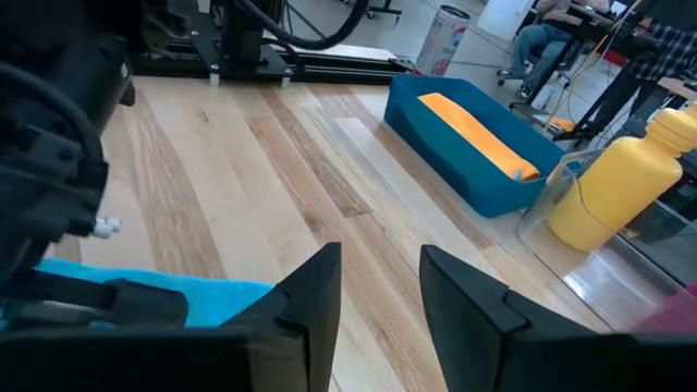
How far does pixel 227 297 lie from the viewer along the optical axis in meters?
0.250

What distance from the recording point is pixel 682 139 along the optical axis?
14.14 inches

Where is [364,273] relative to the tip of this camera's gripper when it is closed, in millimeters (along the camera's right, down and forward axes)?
(4, 50, 209)

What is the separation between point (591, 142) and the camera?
10.180 ft

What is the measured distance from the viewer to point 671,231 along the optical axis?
0.471 m

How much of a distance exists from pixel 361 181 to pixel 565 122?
3397 mm

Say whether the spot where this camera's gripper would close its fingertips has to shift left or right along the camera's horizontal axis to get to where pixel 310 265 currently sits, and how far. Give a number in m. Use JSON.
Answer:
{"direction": "left", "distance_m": 0.020}

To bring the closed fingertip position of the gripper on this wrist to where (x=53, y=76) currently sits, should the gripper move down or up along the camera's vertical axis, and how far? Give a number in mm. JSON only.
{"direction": "up", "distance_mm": 68}

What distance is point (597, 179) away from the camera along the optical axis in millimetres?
415

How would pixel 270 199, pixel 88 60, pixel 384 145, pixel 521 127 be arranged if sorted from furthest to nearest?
pixel 521 127 → pixel 384 145 → pixel 270 199 → pixel 88 60

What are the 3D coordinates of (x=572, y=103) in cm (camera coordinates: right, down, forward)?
(212.9, -88.8, 334.5)

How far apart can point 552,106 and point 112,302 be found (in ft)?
13.152

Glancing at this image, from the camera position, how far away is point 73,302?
0.454ft

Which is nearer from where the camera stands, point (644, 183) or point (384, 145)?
point (644, 183)

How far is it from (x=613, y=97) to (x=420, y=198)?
11.093 ft

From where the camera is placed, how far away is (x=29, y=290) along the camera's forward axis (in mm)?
133

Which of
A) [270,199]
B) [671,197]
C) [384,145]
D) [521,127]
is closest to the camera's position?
[270,199]

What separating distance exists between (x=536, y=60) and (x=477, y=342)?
4.160 metres

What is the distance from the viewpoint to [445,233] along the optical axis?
1.308ft

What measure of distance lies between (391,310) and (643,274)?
1.254 feet

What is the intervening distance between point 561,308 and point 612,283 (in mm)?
114

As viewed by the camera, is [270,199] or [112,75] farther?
[270,199]

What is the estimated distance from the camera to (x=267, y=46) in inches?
22.48

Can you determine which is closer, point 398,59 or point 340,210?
point 340,210

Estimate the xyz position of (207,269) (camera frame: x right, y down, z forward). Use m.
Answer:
(-0.109, 0.056, 0.273)

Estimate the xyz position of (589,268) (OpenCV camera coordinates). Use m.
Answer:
(0.298, 0.088, 0.434)

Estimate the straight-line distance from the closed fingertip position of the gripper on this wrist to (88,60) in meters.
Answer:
0.160
